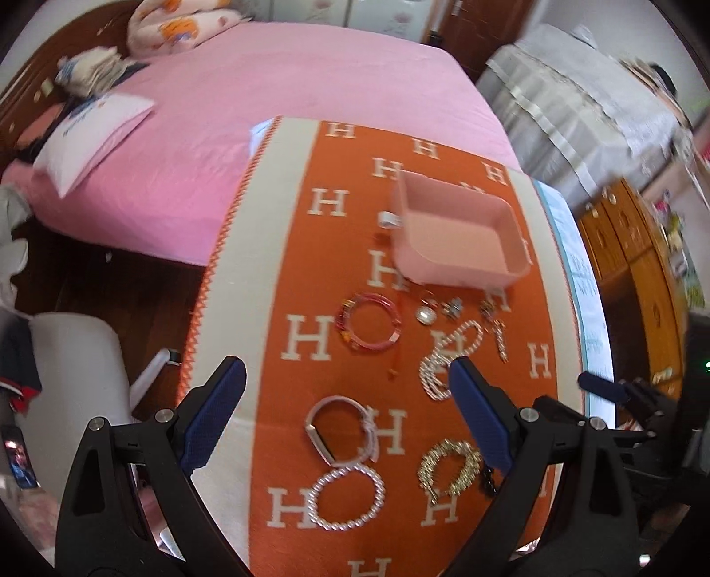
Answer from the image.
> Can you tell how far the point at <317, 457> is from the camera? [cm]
20.7cm
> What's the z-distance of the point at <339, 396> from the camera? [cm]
23.7cm
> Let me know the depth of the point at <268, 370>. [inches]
9.3in
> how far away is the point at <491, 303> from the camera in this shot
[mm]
309mm
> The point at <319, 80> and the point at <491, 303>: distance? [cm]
86.9cm
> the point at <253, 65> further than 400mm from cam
Yep
